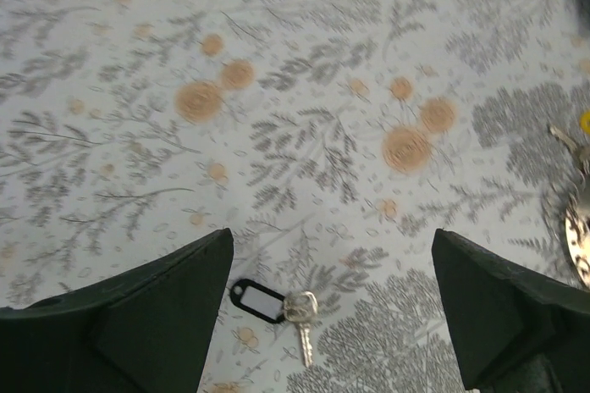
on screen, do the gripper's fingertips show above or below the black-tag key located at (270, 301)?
Above.
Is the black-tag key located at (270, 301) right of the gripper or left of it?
left
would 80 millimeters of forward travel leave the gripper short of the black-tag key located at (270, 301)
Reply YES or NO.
NO.
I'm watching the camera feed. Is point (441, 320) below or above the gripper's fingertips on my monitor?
Below.
